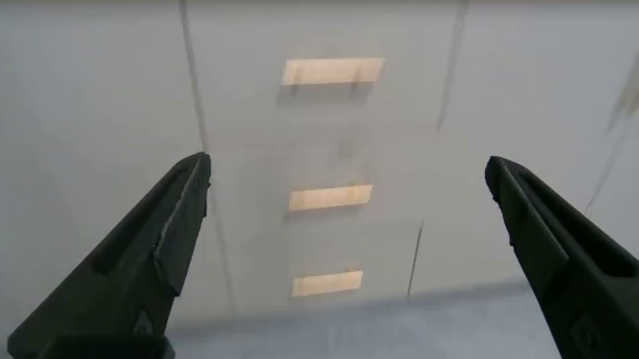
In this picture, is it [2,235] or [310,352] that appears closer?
[2,235]

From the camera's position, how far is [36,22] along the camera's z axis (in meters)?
0.459

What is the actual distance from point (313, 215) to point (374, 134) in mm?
196

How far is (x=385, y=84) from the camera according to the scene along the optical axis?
579 mm

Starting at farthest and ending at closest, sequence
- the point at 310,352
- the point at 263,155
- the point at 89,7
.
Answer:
1. the point at 310,352
2. the point at 263,155
3. the point at 89,7

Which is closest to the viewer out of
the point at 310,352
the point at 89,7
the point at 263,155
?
the point at 89,7

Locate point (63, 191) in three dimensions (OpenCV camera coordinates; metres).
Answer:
(-0.412, 0.019, 0.592)

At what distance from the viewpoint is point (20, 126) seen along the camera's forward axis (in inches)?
20.72

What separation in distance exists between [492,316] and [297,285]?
1.642 feet

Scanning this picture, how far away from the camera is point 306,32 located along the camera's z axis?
518 mm

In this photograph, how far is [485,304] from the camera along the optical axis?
0.931m

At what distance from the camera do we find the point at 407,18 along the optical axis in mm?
530

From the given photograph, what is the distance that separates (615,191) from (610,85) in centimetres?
29.5

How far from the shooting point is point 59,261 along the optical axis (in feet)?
2.193

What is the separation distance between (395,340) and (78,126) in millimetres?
770

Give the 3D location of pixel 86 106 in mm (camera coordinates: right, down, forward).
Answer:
(-333, -105, 525)

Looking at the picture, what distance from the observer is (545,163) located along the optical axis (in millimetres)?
731

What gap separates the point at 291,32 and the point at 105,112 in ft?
0.965

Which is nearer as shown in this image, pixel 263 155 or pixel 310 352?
pixel 263 155

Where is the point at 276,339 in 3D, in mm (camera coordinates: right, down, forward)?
(-100, 373, 859)

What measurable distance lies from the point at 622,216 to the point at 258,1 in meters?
0.963

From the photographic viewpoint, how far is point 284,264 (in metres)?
0.767
